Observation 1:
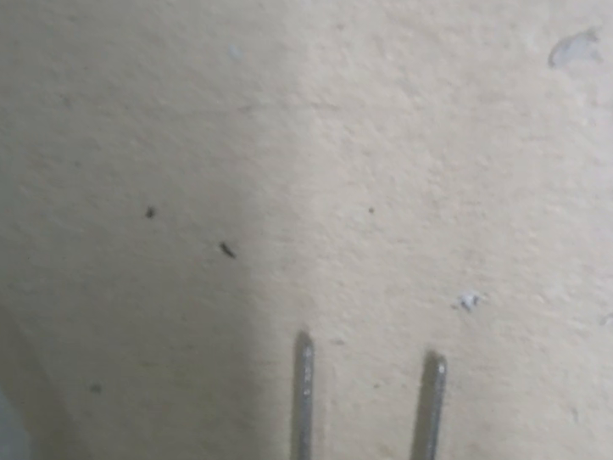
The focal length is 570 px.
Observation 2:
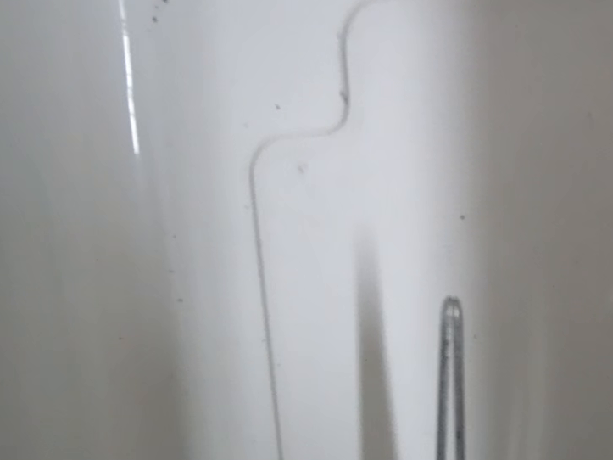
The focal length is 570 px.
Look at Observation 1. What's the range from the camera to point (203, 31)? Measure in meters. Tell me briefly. Relative to the camera, point (203, 31) sits at a depth of 0.087 metres.
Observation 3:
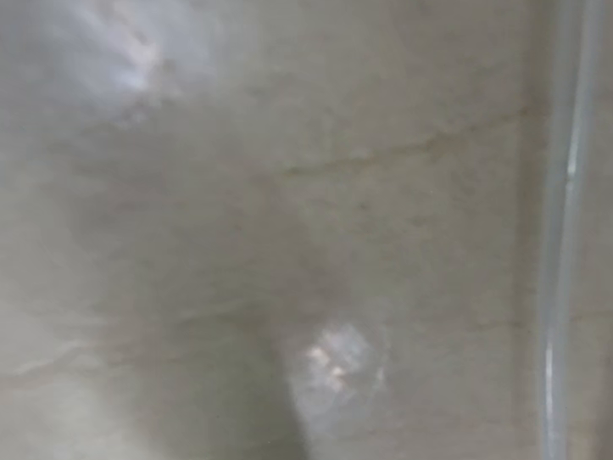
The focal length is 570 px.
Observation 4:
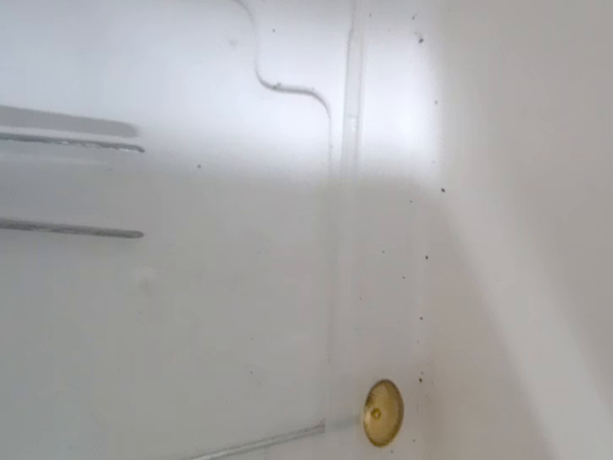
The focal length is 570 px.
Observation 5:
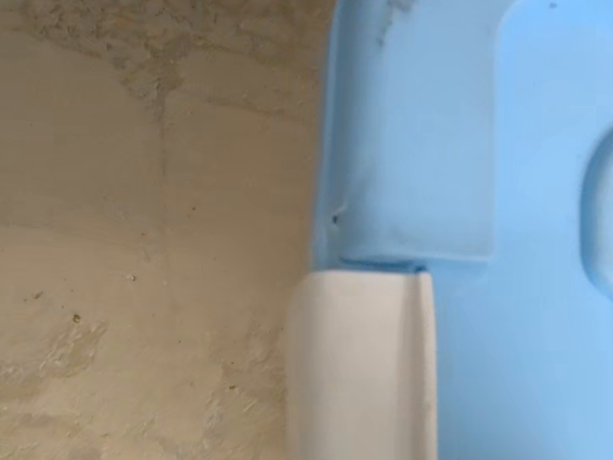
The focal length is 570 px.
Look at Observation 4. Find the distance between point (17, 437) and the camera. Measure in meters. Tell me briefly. The camera is separated from point (17, 437) by 0.164 metres.
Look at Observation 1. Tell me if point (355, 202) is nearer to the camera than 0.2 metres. yes
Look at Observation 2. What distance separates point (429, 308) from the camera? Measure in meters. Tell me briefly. The z-distance from the camera to point (429, 308) is 0.101 metres.
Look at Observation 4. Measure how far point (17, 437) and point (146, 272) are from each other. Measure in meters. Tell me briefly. Measured in 3D, the distance from point (17, 437) to point (146, 272) is 0.050 metres.
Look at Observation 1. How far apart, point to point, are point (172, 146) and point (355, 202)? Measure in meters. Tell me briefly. Measured in 3D, the distance from point (172, 146) to point (355, 202) is 0.027 metres.
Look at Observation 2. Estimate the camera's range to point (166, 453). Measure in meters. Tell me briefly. The range from the camera to point (166, 453) is 0.127 metres.
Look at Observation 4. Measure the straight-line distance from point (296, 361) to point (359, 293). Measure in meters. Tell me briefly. Point (296, 361) and point (359, 293) sit about 0.027 metres from each other.
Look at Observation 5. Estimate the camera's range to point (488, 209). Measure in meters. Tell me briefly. The estimated depth of point (488, 209) from the camera is 0.095 metres.
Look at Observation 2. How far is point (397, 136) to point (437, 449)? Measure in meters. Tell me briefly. Taking depth into account, point (397, 136) and point (437, 449) are 0.055 metres apart.
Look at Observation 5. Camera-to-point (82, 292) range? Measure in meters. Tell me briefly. The camera is separated from point (82, 292) by 0.264 metres.
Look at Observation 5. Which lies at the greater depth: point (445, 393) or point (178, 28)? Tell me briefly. Of the two, point (445, 393) and point (178, 28), the farther is point (178, 28).
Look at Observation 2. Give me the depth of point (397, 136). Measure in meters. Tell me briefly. The camera is separated from point (397, 136) by 0.102 metres.
